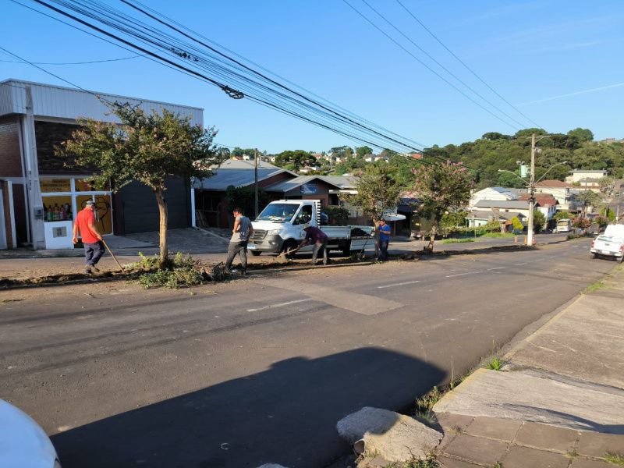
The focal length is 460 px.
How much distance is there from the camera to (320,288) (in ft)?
36.5

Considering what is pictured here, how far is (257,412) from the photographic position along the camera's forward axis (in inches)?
185

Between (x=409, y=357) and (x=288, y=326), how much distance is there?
210 cm

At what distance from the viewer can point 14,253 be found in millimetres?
16016

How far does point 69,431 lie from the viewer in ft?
13.4

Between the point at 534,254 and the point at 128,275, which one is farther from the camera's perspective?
the point at 534,254

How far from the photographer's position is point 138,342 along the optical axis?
21.1 ft

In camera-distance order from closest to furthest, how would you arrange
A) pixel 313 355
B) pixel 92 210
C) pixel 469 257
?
pixel 313 355 → pixel 92 210 → pixel 469 257

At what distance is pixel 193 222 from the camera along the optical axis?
1013 inches

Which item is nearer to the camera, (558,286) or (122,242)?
(558,286)

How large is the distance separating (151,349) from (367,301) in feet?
16.9

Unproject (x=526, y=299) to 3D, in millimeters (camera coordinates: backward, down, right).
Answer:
(-12055, 1719, 5651)

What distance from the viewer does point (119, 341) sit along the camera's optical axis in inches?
253

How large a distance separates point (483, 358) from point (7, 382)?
631 centimetres

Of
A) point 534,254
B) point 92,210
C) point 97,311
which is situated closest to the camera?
point 97,311

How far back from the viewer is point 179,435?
412 cm

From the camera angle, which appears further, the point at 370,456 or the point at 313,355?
the point at 313,355

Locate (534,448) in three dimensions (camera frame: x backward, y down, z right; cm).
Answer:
(-390, 183, 190)

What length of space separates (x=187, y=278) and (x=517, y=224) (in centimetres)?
6425

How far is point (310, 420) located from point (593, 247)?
93.2 ft

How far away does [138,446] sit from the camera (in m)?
3.91

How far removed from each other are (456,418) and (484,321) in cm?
495

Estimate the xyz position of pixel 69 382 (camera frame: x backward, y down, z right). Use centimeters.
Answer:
(-506, 165, -269)
